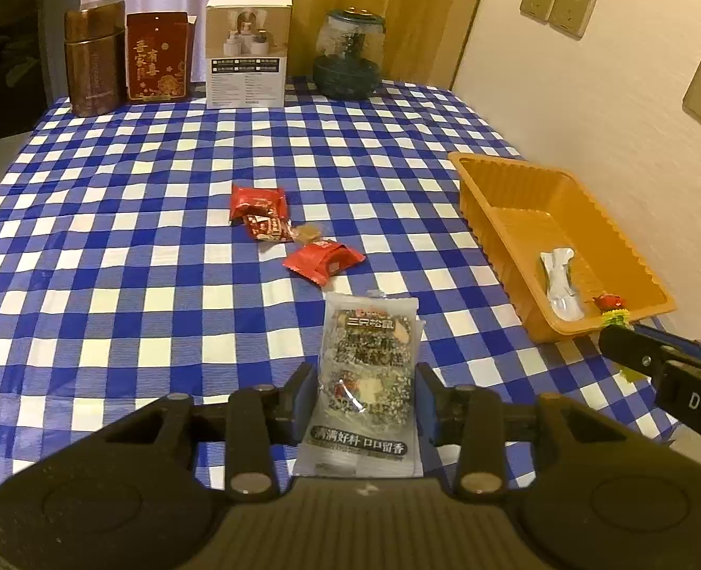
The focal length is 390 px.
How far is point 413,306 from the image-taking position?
165mm

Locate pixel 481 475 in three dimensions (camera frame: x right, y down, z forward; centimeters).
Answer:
(2.3, 3.4, 6.2)

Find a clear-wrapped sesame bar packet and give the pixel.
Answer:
(367, 363)

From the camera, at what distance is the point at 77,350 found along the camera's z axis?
0.890 ft

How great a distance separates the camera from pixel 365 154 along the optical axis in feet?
1.798

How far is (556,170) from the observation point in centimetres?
49.2

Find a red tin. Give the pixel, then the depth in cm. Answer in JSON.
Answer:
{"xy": [159, 55], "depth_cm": 50.9}

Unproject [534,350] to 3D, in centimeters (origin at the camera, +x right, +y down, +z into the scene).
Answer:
(17.9, 6.5, 35.1)

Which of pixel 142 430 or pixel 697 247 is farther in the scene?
pixel 697 247

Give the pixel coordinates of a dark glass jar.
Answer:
[351, 52]

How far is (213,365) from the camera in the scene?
29.5 cm

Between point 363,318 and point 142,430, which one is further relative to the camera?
point 363,318

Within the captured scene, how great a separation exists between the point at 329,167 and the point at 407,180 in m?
0.107

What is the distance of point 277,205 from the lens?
1.376ft

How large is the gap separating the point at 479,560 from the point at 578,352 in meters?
0.383

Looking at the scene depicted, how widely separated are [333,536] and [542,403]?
0.211 feet

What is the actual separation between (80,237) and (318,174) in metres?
0.305

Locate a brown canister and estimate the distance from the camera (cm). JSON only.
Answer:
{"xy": [94, 58], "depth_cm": 45.6}

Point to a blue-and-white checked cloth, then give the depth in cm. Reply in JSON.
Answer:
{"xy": [114, 237], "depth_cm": 36.3}

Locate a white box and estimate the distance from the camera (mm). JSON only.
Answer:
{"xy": [248, 50], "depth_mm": 522}

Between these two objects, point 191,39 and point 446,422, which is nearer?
point 446,422

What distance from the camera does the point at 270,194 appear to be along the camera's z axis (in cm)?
41.5

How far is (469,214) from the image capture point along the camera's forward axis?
1.493ft
